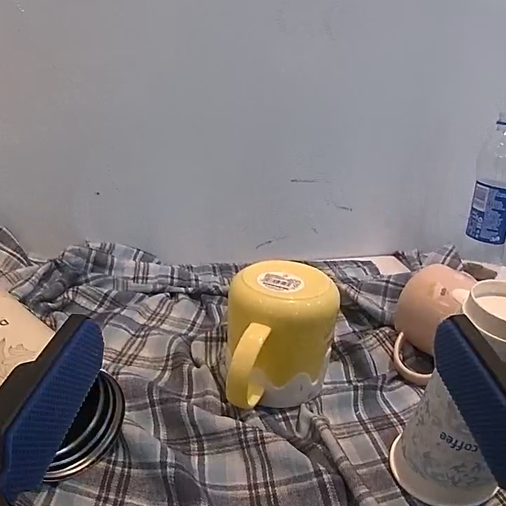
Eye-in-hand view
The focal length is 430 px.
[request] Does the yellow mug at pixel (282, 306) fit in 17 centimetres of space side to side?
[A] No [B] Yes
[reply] [B] Yes
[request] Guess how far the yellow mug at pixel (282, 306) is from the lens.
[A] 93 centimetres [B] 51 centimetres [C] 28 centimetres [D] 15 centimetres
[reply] [C] 28 centimetres
